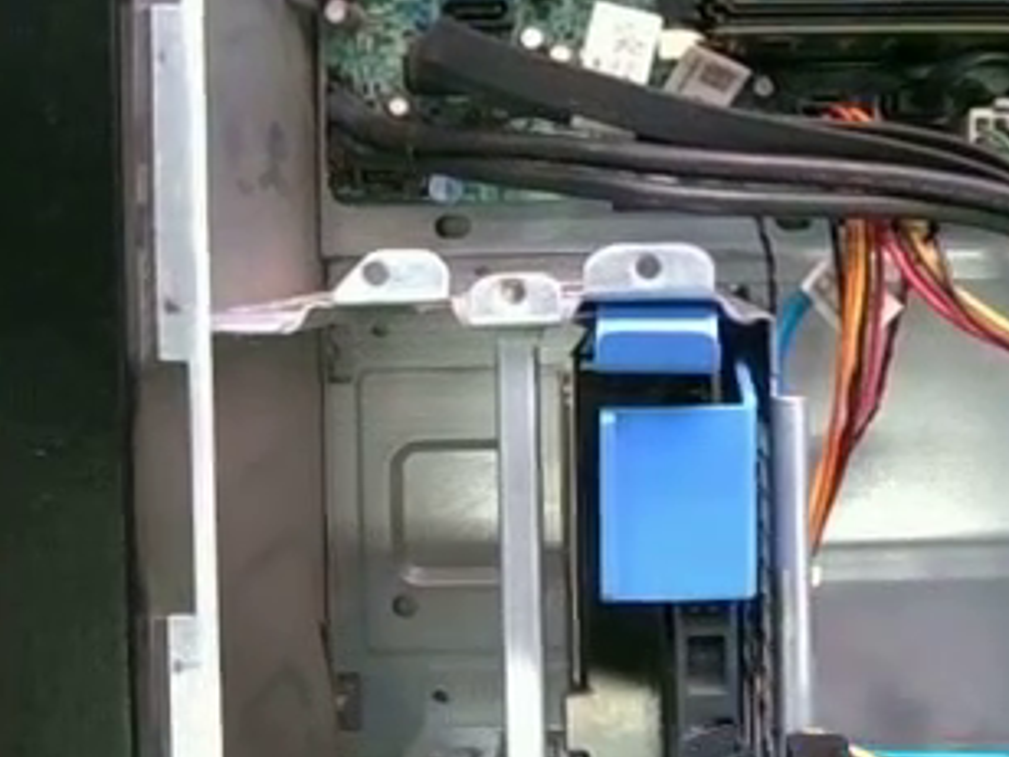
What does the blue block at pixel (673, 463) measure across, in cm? 2.1 cm
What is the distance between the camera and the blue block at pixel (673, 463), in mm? 173 mm
